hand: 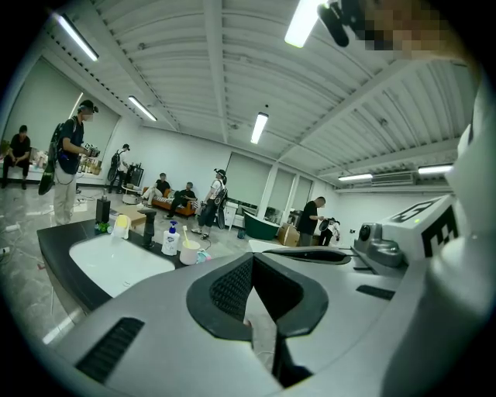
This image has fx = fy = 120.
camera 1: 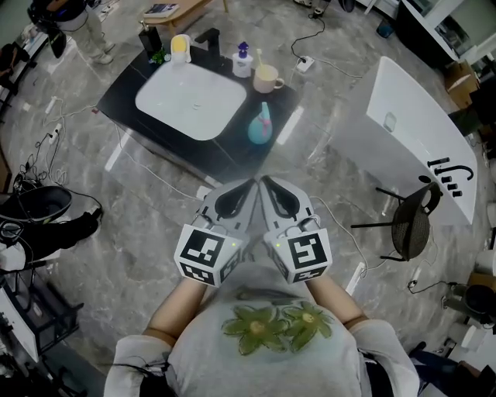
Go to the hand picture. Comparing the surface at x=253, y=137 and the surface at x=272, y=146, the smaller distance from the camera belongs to the surface at x=253, y=137.
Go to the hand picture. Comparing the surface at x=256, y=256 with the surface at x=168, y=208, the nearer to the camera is the surface at x=256, y=256.
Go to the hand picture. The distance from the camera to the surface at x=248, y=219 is 3.43 metres.
